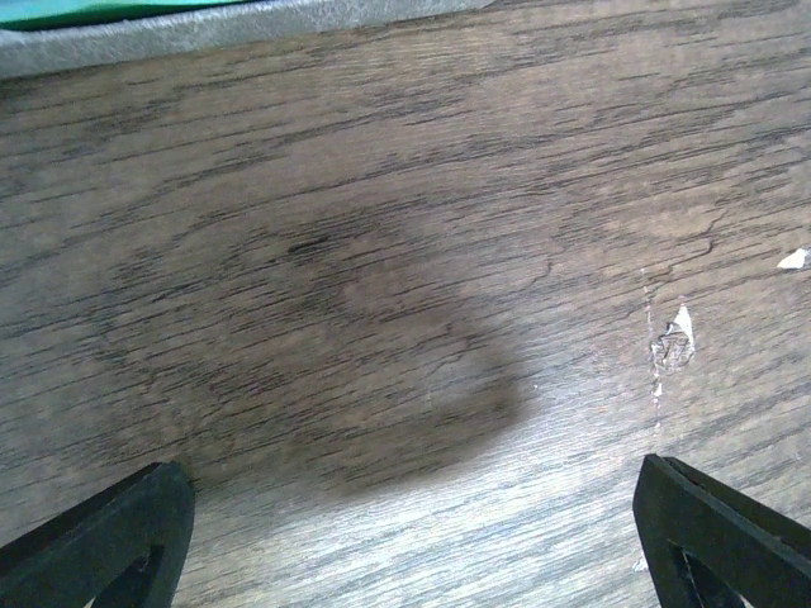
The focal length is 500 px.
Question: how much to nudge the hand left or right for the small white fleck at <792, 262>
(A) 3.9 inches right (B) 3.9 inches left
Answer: A

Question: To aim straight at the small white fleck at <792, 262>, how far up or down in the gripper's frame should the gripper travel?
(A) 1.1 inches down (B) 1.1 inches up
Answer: B

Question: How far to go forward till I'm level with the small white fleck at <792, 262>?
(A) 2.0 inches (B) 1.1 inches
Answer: A

